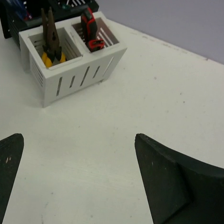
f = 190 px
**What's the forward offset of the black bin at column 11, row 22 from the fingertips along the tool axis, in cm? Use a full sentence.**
Counting only the direction the gripper points, the black bin at column 11, row 22 is ahead of the jaw tips by 30.5 centimetres.

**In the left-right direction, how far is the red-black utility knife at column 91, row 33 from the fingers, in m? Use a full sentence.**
The left-right offset of the red-black utility knife at column 91, row 33 with respect to the end effector is 0.018 metres right.

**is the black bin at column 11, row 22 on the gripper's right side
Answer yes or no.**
No

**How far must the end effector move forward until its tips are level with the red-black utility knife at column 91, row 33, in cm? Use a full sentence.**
The forward distance from the fingertips along the gripper's axis to the red-black utility knife at column 91, row 33 is 26.6 centimetres.

